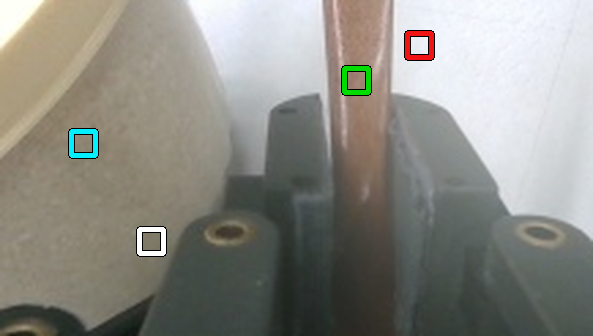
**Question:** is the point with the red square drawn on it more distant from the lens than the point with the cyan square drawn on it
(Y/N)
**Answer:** Y

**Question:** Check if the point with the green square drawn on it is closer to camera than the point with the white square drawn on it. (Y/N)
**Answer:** Y

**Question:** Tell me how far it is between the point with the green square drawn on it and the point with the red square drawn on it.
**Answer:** ~7.7in

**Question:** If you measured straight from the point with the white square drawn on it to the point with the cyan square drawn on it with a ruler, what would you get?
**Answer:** ~2.2in

